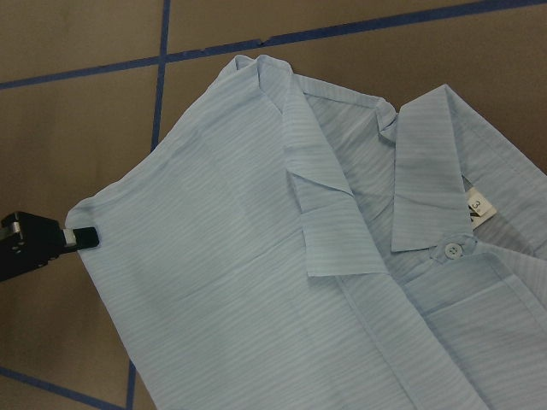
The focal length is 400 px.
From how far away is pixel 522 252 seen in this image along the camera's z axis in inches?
11.37

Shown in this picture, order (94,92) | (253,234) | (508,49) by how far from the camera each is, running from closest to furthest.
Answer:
(508,49) → (253,234) → (94,92)

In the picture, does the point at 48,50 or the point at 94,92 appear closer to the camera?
the point at 94,92

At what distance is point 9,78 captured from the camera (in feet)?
1.850

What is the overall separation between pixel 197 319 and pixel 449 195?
0.849 feet

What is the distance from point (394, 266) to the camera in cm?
32.5

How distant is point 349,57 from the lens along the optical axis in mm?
357

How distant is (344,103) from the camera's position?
13.96 inches

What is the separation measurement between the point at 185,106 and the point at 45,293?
0.291 m

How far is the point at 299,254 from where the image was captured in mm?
358

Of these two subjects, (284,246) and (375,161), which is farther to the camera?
(284,246)

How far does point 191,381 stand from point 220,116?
0.264m

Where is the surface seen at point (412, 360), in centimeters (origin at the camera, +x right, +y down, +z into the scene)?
(10.6, 12.2, 30.5)

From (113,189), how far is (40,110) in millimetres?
182

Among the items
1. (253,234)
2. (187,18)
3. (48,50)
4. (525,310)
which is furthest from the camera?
(48,50)

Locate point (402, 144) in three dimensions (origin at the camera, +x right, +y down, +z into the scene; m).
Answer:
(0.106, -0.049, 0.328)

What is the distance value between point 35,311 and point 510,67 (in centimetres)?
56.8

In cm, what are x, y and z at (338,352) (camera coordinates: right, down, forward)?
(5.4, 12.5, 33.3)

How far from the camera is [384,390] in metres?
0.315

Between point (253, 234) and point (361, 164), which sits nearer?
point (361, 164)

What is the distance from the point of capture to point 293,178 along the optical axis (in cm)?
36.3

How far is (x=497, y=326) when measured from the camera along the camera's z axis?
0.289 metres

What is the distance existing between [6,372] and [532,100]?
64.5cm
